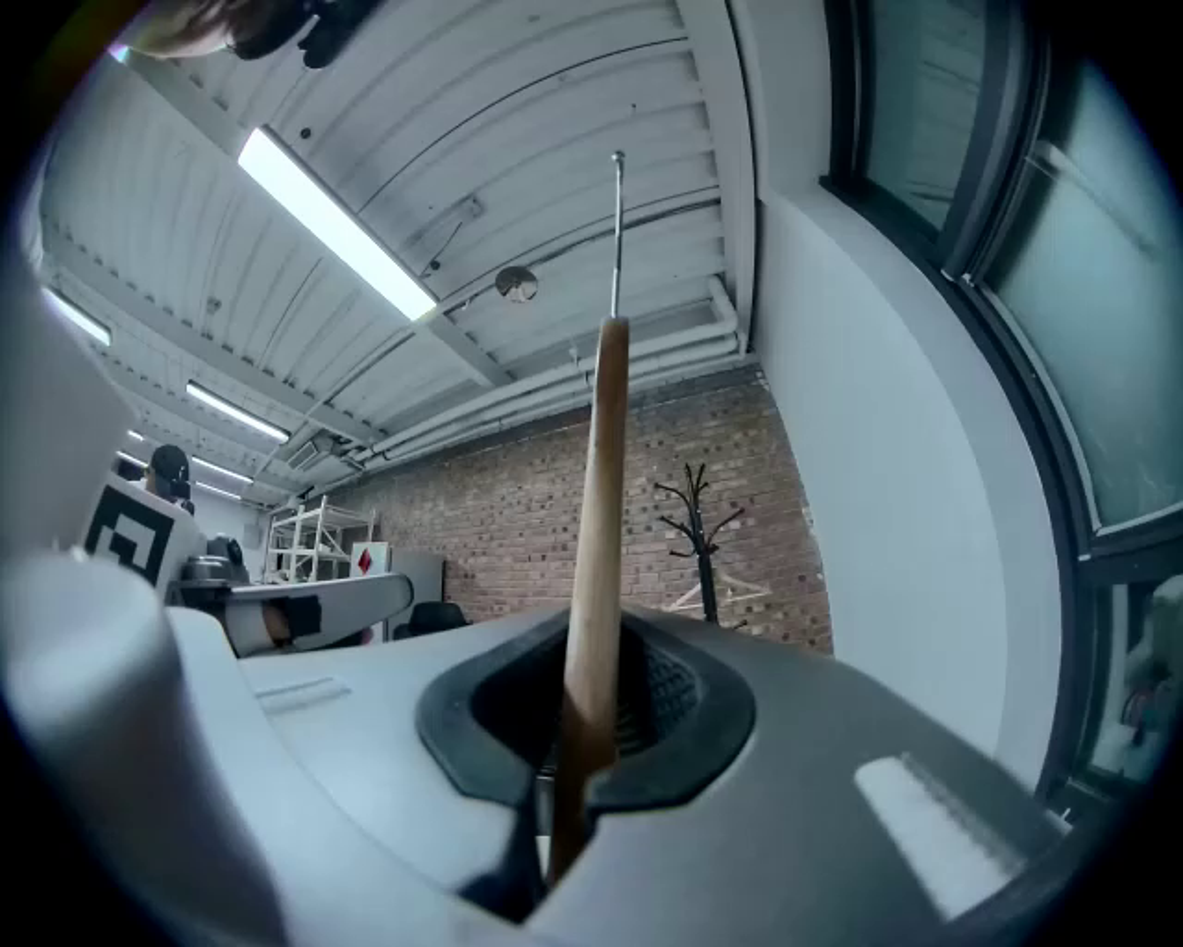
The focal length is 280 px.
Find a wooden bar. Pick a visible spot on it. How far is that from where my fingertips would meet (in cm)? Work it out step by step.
Where the fingertips would meet: pixel (580, 601), depth ≈ 10.7 cm
Wooden bar: pixel (599, 498), depth ≈ 9.4 cm
Forward = object depth - fingertip depth = 9.4 - 10.7 = -1.3 cm
Right of the fingertips ≈ 0.8 cm
Down from the fingertips ≈ -4.3 cm
Distance = sqrt(forward^2 + right^2 + down^2) = sqrt((-1.3)^2 + 0.8^2 + (-4.3)^2) = 4.6 cm
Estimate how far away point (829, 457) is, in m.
1.038
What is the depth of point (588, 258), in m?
1.333
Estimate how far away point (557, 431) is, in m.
2.076
